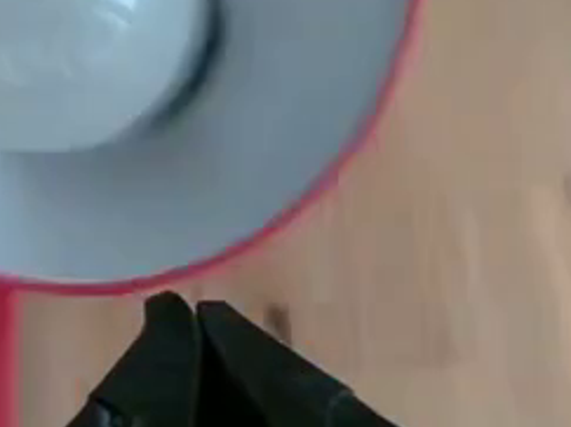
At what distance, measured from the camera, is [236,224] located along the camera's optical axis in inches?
5.42

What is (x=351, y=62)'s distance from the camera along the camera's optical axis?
141 millimetres

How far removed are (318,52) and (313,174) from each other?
0.93 inches

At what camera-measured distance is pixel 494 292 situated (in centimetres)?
27.2

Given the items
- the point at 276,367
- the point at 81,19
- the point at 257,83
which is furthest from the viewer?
the point at 257,83

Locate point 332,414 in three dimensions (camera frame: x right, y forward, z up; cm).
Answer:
(0.4, 7.3, -1.9)

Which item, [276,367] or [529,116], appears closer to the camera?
[276,367]

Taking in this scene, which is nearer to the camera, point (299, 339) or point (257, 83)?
point (257, 83)

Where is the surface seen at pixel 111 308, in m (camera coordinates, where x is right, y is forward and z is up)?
(-0.058, 0.250, -0.032)

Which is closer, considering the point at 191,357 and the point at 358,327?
the point at 191,357

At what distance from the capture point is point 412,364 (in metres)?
0.263

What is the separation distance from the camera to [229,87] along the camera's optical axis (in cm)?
14.6

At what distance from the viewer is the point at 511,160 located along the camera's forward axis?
0.280m

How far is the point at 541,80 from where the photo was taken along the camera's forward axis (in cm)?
28.7

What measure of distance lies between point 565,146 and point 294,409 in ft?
0.766

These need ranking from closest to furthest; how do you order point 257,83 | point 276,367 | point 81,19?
point 276,367 → point 81,19 → point 257,83

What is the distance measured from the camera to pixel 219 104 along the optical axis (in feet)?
0.477

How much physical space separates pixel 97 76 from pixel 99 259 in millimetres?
33

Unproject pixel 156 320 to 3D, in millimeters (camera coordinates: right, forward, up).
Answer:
(-17, 96, -14)

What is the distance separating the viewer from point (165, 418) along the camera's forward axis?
2.70 inches

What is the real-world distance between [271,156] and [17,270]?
0.051 m

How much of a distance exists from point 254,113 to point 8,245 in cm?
5.2

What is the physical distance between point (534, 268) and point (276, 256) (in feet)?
0.280
